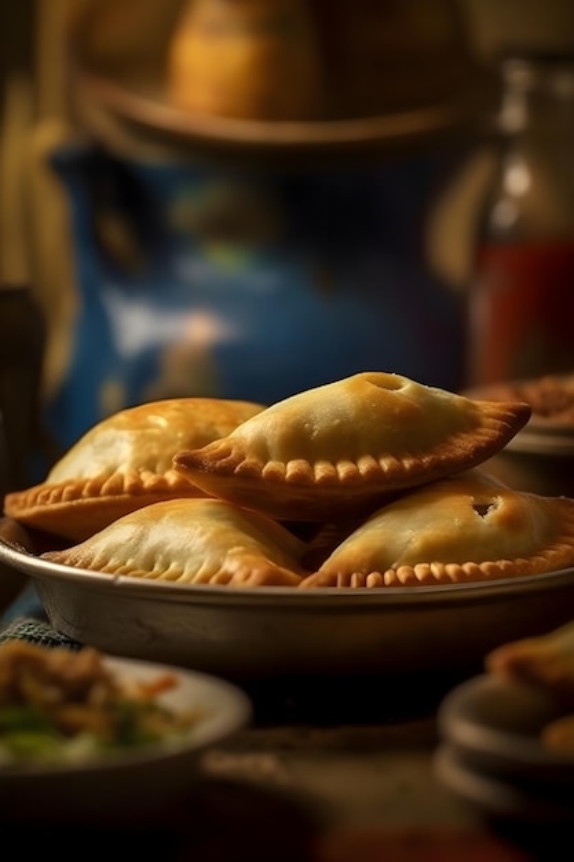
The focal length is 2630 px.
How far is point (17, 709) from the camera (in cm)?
78.6
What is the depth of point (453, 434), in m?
0.94
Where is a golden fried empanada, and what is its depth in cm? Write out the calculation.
Pixel: (350, 446)
Endpoints: (179, 471), (529, 413)
Size in pixels = √((529 - 179)² + (471 - 413)²) = 355 px
Real size ≈ 12.5 cm
Depth = focal length × real size / size in pixels = 2630 × 12.5 / 355 = 92.6 cm
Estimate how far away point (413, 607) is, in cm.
85.6
